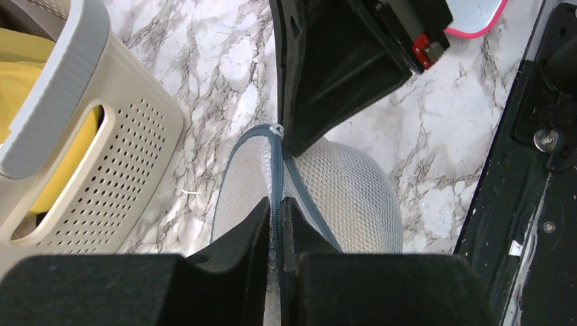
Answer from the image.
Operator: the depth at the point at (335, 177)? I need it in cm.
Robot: 20.2 centimeters.
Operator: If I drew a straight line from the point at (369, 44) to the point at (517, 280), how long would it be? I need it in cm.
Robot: Looks like 31.4 centimeters.
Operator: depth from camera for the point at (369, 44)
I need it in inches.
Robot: About 5.5 inches.
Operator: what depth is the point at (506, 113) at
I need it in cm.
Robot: 35.0 centimeters or so.
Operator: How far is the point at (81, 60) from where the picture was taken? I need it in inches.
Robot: It's about 7.6 inches away.
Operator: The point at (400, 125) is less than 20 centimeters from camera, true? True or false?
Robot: False.
